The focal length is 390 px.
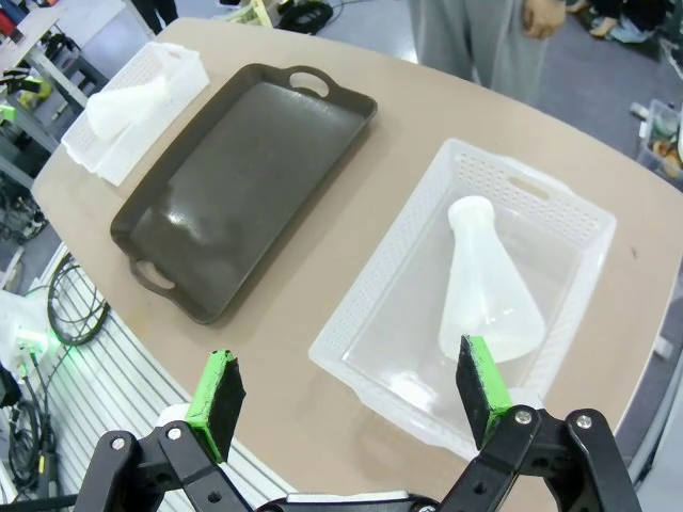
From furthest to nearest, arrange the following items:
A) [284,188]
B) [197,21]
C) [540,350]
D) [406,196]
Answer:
[197,21] → [284,188] → [406,196] → [540,350]

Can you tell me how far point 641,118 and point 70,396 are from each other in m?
2.37

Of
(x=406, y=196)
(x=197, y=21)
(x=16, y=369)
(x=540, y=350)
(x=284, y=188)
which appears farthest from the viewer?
(x=197, y=21)

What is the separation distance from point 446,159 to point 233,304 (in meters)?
0.32

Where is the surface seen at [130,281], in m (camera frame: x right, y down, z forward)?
(-0.330, 0.025, 0.542)

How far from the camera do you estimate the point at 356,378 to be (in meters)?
0.36

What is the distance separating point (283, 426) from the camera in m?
0.42

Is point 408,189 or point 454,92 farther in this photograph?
point 454,92

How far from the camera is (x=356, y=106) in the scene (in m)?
0.54

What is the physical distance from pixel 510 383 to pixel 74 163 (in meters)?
0.92

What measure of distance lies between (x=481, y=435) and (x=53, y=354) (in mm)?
937

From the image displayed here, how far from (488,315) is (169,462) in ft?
1.03

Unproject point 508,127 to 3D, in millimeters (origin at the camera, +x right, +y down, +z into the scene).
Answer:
(233, -194, 487)

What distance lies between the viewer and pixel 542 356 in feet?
1.16

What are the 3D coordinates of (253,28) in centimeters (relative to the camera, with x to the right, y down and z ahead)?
(-19.1, -50.7, 70.7)

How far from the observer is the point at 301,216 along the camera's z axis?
1.668ft

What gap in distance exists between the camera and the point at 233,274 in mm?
498

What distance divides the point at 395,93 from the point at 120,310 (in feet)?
1.77

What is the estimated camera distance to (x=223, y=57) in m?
0.69

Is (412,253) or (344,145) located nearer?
(412,253)

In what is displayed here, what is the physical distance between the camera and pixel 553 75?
155.0 cm

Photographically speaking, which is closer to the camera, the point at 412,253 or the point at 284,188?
the point at 412,253

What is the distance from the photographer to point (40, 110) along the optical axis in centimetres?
269.1
